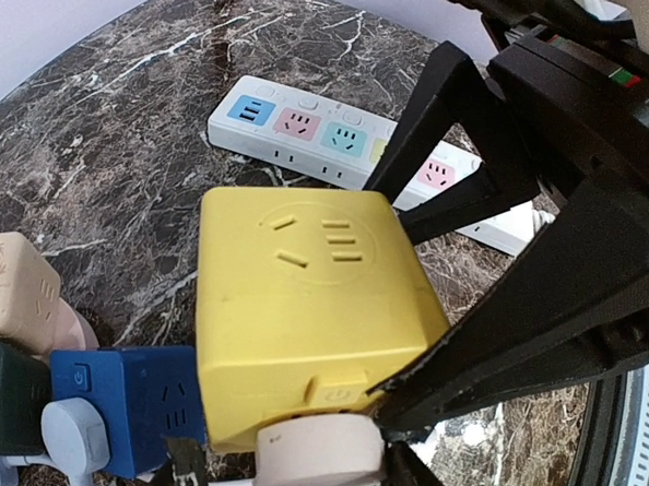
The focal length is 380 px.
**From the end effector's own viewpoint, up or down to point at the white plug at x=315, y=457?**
up

